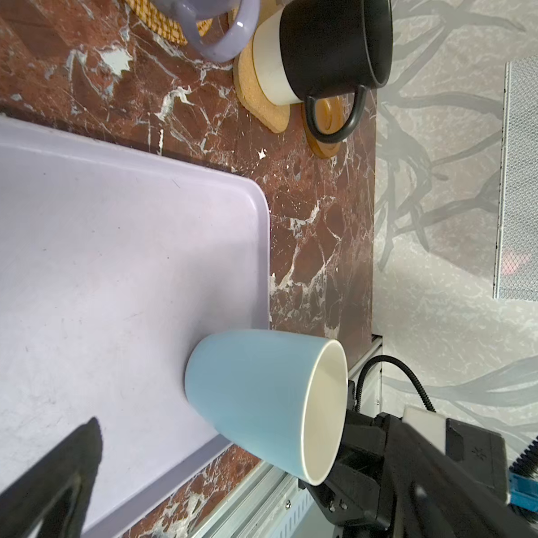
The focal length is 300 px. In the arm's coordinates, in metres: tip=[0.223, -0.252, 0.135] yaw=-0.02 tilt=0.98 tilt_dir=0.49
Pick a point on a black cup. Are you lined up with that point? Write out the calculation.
Black cup: at (333, 34)
Where the gripper would land if lowered vertically: (65, 359)
Offset right in the image ≈ 0.157 m
Offset up in the image ≈ 0.210 m
Image right, in the arm's axes = (cos(yaw), sin(yaw)) = (cos(-0.02), sin(-0.02)) = (1.000, -0.020)
Image up, in the arm's axes = (-sin(yaw), cos(yaw)) = (0.020, 1.000)
Move = offset right × image right + offset up × image up = 0.157 × (1.000, -0.020) + 0.210 × (0.020, 1.000) = (0.161, 0.207) m
Goal = tip + move = (0.223, -0.252) + (0.161, 0.207) = (0.384, -0.045) m
Length of the move = √(0.161² + 0.207²) = 0.262 m
Lined up (within 0.02 m)? 0.262 ≥ 0.02, so no
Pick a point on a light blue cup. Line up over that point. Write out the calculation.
Light blue cup: at (264, 379)
Where the gripper would land if lowered vertically: (65, 359)
Offset right in the image ≈ 0.081 m
Offset up in the image ≈ -0.018 m
Image right, in the arm's axes = (cos(yaw), sin(yaw)) = (cos(-0.02), sin(-0.02)) = (1.000, -0.020)
Image up, in the arm's axes = (-sin(yaw), cos(yaw)) = (0.020, 1.000)
Move = offset right × image right + offset up × image up = 0.081 × (1.000, -0.020) + (-0.018) × (0.020, 1.000) = (0.081, -0.020) m
Goal = tip + move = (0.223, -0.252) + (0.081, -0.020) = (0.304, -0.272) m
Length of the move = √(0.081² + (-0.020)²) = 0.083 m
Lined up before the move (within 0.02 m)? 0.083 ≥ 0.02, so no
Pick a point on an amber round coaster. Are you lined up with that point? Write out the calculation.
Amber round coaster: at (166, 27)
Where the gripper would land if lowered vertically: (65, 359)
Offset right in the image ≈ 0.067 m
Offset up in the image ≈ 0.200 m
Image right, in the arm's axes = (cos(yaw), sin(yaw)) = (cos(-0.02), sin(-0.02)) = (1.000, -0.020)
Image up, in the arm's axes = (-sin(yaw), cos(yaw)) = (0.020, 1.000)
Move = offset right × image right + offset up × image up = 0.067 × (1.000, -0.020) + 0.200 × (0.020, 1.000) = (0.071, 0.199) m
Goal = tip + move = (0.223, -0.252) + (0.071, 0.199) = (0.294, -0.053) m
Length of the move = √(0.071² + 0.199²) = 0.211 m
Lined up (within 0.02 m)? 0.211 ≥ 0.02, so no
